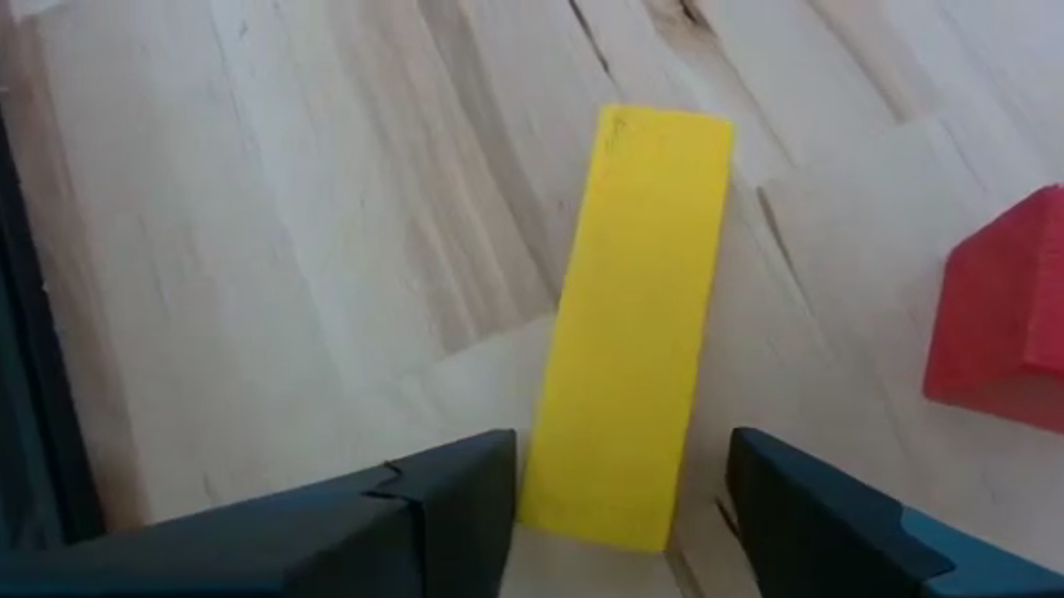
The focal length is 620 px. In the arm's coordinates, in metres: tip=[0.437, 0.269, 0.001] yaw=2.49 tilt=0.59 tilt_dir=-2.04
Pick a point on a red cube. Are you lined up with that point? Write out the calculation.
Red cube: at (1051, 344)
Going straight down, the gripper lands at: (624, 458)
Offset right in the picture: about 0.058 m
Offset up in the picture: about 0.013 m
Picture right, in the arm's axes = (cos(yaw), sin(yaw)) = (cos(2.49), sin(2.49)) = (-0.795, 0.606)
Picture up, in the arm's axes = (-sin(yaw), cos(yaw)) = (-0.606, -0.795)
Move = offset right * picture right + offset up * picture up = 0.058 * (-0.795, 0.606) + 0.013 * (-0.606, -0.795) = (-0.054, 0.025) m
Goal = tip + move = (0.437, 0.269) + (-0.054, 0.025) = (0.383, 0.294) m
Length of the move = sqrt((-0.054)^2 + 0.025^2) = 0.060 m
Lined up (within 0.02 m)? 0.060 >= 0.02, so no
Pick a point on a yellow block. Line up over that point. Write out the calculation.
Yellow block: at (614, 409)
Going straight down, the gripper lands at: (624, 458)
Offset right in the picture: about -0.001 m
Offset up in the picture: about 0.007 m
Picture right, in the arm's axes = (cos(yaw), sin(yaw)) = (cos(2.49), sin(2.49)) = (-0.795, 0.606)
Picture up, in the arm's axes = (-sin(yaw), cos(yaw)) = (-0.606, -0.795)
Move = offset right * picture right + offset up * picture up = -0.001 * (-0.795, 0.606) + 0.007 * (-0.606, -0.795) = (-0.003, -0.006) m
Goal = tip + move = (0.437, 0.269) + (-0.003, -0.006) = (0.434, 0.263) m
Length of the move = sqrt((-0.003)^2 + (-0.006)^2) = 0.007 m
Lined up before the move (within 0.02 m)? 0.007 < 0.02, so yes
